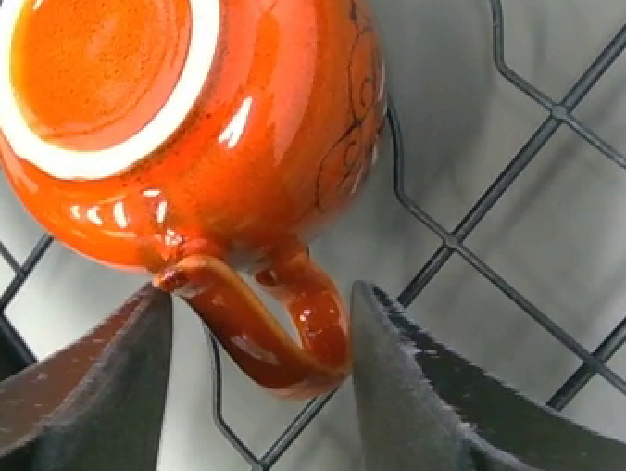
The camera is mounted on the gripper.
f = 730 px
the spot at pixel (x=204, y=25) depth (from camera) = 0.12 meters
the small orange cup located at (x=187, y=65) depth value = 0.12 meters
far object the spot at pixel (x=456, y=410) vs the spot at pixel (x=202, y=114) = the spot at pixel (x=202, y=114)
viewer distance to the spot at pixel (x=386, y=308) = 0.13 meters
